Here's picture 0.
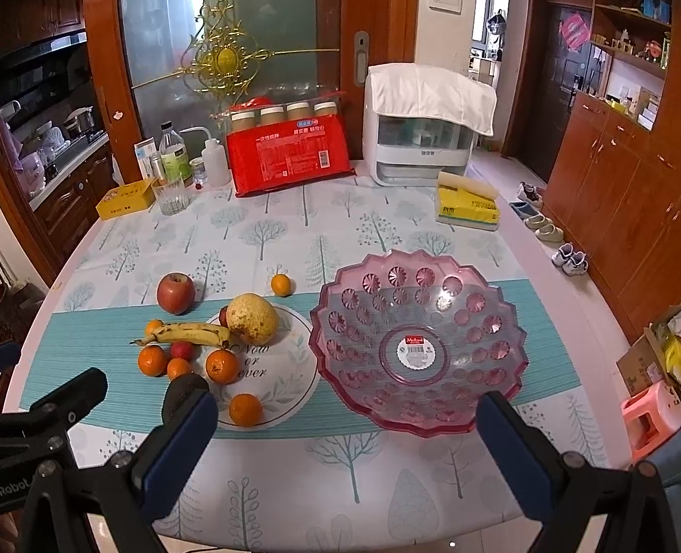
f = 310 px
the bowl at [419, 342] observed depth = 41.5 centimeters
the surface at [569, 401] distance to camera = 33.4 centimeters
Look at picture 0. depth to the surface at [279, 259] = 54.6 centimeters
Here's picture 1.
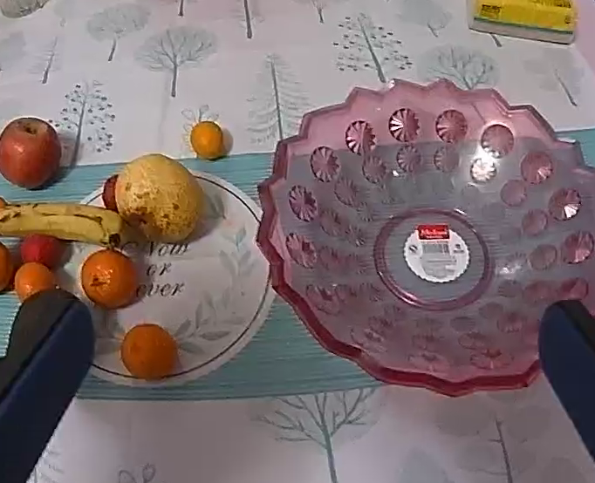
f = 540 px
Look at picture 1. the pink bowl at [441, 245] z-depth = 42.7 centimeters
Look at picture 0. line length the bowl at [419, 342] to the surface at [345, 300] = 11.9 centimeters
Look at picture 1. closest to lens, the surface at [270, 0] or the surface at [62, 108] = the surface at [62, 108]
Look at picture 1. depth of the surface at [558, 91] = 53.1 centimeters
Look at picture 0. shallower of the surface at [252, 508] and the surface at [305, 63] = the surface at [252, 508]
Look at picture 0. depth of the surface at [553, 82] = 202.0 centimeters
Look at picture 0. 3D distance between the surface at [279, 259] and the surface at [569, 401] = 53.5 centimeters
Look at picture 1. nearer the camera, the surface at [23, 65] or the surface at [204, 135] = the surface at [204, 135]
